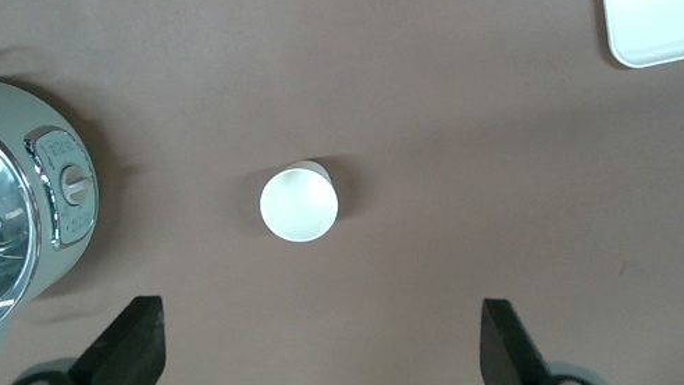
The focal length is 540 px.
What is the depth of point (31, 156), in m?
0.499
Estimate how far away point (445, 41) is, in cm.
60.0
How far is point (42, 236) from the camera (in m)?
0.499
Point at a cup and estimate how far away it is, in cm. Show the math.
Pixel: (298, 202)
Opposite edges: (282, 169), (316, 238)
Apparent size = sqrt((316 - 282)**2 + (238 - 169)**2) = 77 px
True size ~ 7.6 cm
Distance = focal length * true size / apparent size = 540 * 7.6 / 77 = 53.3 cm
